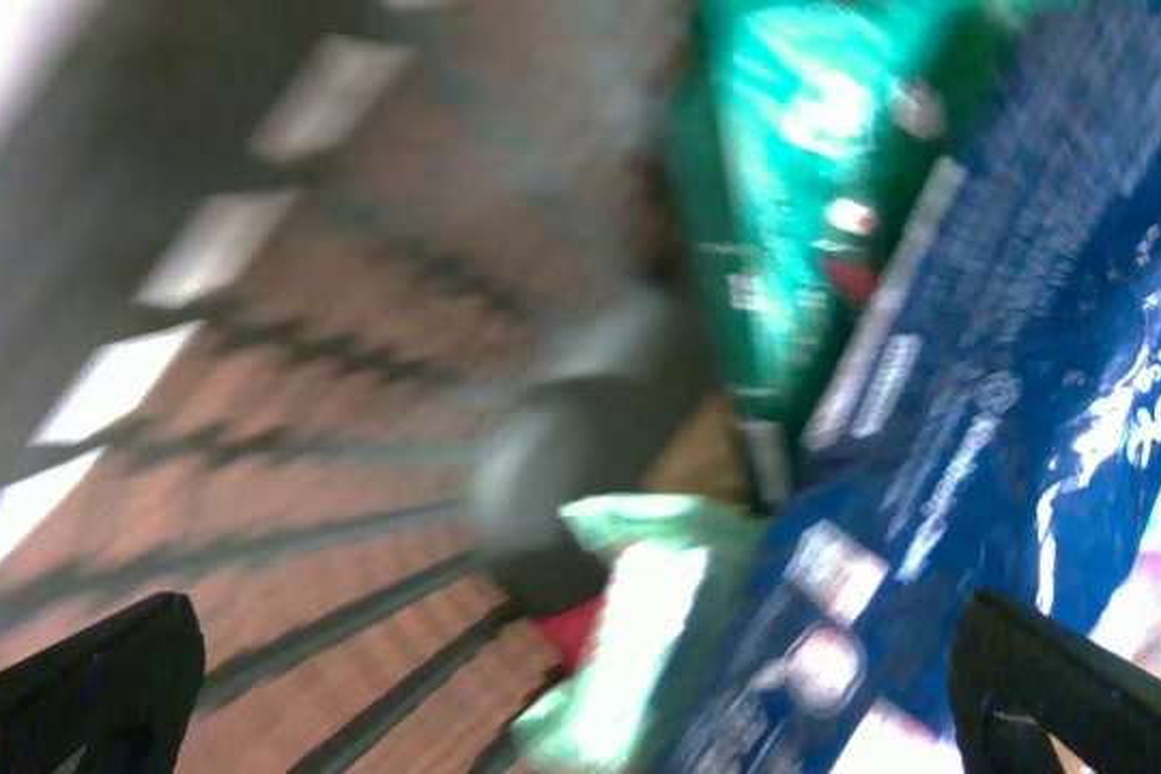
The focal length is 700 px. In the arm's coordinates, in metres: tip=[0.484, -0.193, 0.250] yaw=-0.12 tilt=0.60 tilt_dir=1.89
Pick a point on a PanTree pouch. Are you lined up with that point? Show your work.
PanTree pouch: at (1007, 411)
Going straight down, the gripper lands at: (644, 529)
Offset right in the image ≈ 0.094 m
Offset up in the image ≈ 0.036 m
Image right, in the arm's axes = (cos(yaw), sin(yaw)) = (cos(-0.12), sin(-0.12)) = (0.993, -0.120)
Image up, in the arm's axes = (-sin(yaw), cos(yaw)) = (0.120, 0.993)
Move = offset right * image right + offset up * image up = 0.094 * (0.993, -0.120) + 0.036 * (0.120, 0.993) = (0.098, 0.024) m
Goal = tip + move = (0.484, -0.193) + (0.098, 0.024) = (0.582, -0.169) m
Length of the move = sqrt(0.098^2 + 0.024^2) = 0.101 m
Lined up (within 0.02 m)? 0.101 >= 0.02, so no
